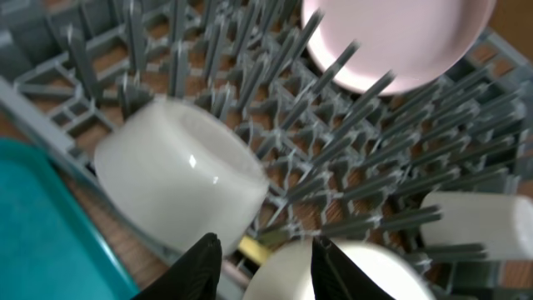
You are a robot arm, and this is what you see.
Is the width of the white bowl seen at (184, 180) greater than 5.7 cm?
Yes.
Which way must the teal tray seen at (60, 263) move to reach the white bowl seen at (184, 180), left or right?
Right.
Look at the white bowl seen at (184, 180). Is the teal tray seen at (60, 263) closer to the camera than that, or farther?
Farther.
To land on the teal tray seen at (60, 263), should the white bowl seen at (184, 180) move up or down on screen?
Down.
